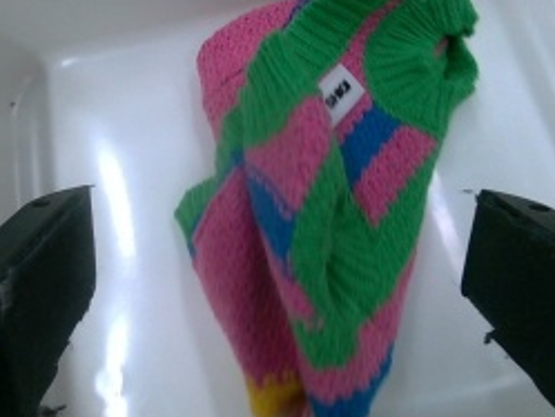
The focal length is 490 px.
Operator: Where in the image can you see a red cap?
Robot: not in this picture
Operator: Estimate the extra distance from the camera to the point at column 195, row 282 compared with the sweater at pixel column 322, row 204. (Unit: m) Just the number.
Robot: 0.048
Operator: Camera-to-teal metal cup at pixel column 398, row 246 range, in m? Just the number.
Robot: not in frame
